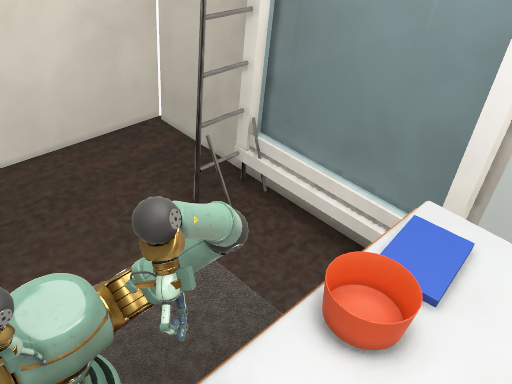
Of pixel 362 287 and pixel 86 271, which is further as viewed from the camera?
pixel 86 271

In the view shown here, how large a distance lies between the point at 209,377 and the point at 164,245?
414 millimetres

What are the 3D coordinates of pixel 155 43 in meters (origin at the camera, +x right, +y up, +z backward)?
(-0.648, 0.957, -3.067)

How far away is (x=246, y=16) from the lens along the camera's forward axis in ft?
7.361

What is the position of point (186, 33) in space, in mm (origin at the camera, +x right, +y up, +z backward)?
(-409, 933, -2802)

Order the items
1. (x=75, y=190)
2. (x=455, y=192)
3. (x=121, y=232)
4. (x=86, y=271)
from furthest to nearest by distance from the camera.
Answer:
(x=75, y=190) > (x=121, y=232) > (x=86, y=271) > (x=455, y=192)

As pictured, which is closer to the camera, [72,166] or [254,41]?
[254,41]

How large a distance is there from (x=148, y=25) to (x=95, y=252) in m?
1.511

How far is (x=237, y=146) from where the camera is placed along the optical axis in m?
2.653

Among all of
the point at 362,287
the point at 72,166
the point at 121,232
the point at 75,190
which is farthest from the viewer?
the point at 72,166

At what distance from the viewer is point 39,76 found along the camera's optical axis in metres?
2.615

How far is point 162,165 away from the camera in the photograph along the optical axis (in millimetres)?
2879

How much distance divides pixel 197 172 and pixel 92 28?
1068 millimetres

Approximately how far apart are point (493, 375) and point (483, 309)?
187 mm

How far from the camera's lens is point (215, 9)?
255.7 centimetres

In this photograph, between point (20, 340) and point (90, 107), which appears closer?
point (20, 340)

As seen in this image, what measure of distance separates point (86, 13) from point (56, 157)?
0.848 m

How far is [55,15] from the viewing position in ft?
8.274

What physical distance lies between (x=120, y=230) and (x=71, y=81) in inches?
39.48

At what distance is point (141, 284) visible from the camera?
681 mm

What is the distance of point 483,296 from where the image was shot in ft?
3.894

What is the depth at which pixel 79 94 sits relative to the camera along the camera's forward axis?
9.333 feet

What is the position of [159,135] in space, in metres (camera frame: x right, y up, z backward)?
(-0.641, 0.375, -3.161)
